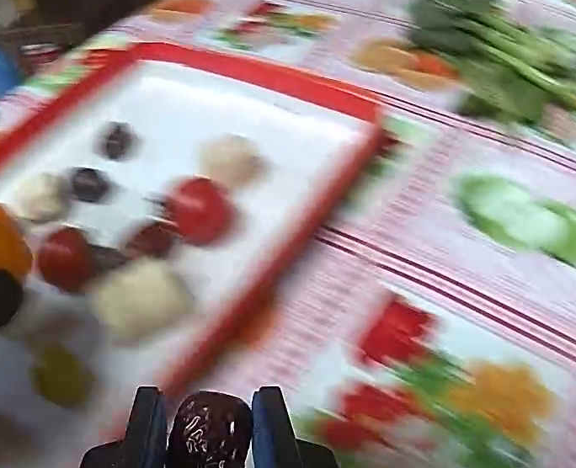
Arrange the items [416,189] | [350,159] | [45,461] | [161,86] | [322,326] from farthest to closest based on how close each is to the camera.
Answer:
[161,86], [416,189], [350,159], [322,326], [45,461]

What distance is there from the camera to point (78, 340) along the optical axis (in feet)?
0.698

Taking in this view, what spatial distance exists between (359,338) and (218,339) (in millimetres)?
58

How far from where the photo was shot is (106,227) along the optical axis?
262 millimetres

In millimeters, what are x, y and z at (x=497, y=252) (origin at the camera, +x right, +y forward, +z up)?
(100, 233, -7)

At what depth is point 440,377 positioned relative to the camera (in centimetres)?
19.4

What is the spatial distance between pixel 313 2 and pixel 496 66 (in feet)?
0.642

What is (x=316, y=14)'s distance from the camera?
0.430 meters

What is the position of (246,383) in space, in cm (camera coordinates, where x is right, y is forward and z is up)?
(-1.6, 19.8, -5.9)

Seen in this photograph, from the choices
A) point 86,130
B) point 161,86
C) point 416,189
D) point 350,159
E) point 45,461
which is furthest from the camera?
point 161,86

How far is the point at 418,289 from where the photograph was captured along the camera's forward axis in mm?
223

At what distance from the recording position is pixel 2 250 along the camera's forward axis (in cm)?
15.2

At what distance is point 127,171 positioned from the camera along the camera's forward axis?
0.963ft

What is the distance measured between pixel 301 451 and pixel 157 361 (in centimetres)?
12.3

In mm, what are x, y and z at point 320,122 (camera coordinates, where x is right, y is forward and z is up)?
(20, 307, 67)

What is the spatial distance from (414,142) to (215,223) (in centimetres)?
13.3

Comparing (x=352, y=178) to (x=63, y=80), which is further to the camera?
(x=63, y=80)

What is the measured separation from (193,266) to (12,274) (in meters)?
0.099

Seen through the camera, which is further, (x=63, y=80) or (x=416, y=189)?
(x=63, y=80)

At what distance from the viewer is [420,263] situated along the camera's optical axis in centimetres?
23.3

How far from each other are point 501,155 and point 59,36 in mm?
1371

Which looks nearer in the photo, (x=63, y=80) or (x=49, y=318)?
(x=49, y=318)

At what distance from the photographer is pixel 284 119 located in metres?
0.315
